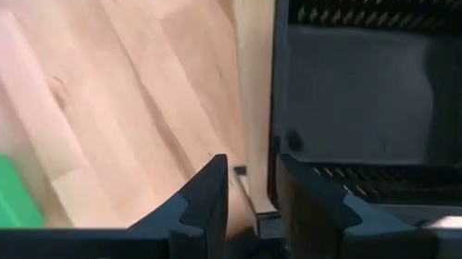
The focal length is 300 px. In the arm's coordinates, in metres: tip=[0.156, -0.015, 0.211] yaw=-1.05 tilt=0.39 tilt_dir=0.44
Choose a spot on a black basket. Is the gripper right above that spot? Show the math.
Black basket: at (399, 89)
Where the gripper would land: (230, 137)
Error right in the picture ≈ 0.107 m
Error up in the picture ≈ 0.039 m
Picture right, in the arm's axes = (cos(yaw), sin(yaw)) = (cos(-1.05), sin(-1.05)) = (0.498, -0.867)
Picture up, in the arm's axes = (-sin(yaw), cos(yaw)) = (0.867, 0.498)
Move = error right · picture right + error up · picture up = 0.107 · (0.498, -0.867) + 0.039 · (0.867, 0.498) = (0.087, -0.073) m
Target = tip + move = (0.156, -0.015) + (0.087, -0.073) = (0.243, -0.088) m
Length of the move = √(0.087² + (-0.073)²) = 0.114 m
Lined up (within 0.02 m)? 0.114 ≥ 0.02, so no
